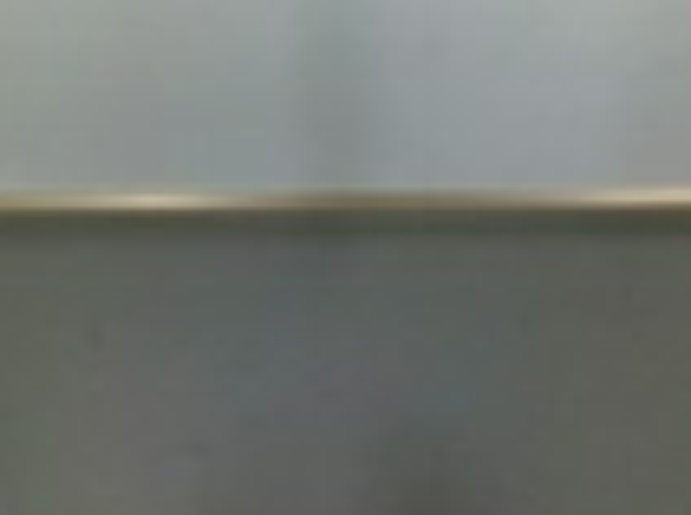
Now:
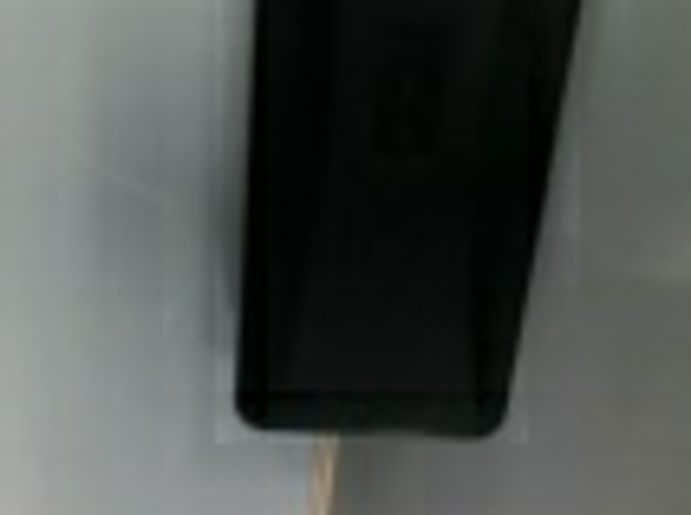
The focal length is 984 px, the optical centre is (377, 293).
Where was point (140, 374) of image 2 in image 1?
out of view
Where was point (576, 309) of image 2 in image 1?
out of view
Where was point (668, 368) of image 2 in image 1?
out of view
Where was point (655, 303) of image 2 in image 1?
out of view
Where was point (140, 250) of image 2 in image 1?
out of view
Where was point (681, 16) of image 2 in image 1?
out of view
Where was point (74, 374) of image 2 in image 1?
out of view
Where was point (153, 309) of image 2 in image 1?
out of view
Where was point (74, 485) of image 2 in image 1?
out of view
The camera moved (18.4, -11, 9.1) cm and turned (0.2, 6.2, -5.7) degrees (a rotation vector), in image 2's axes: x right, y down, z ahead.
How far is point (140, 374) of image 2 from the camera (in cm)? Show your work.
In image 1: out of view, so can't triangulate
Depth by eye ≈ 20.4 cm
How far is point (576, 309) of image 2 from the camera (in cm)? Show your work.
In image 1: out of view, so can't triangulate
Depth by eye ≈ 20.8 cm
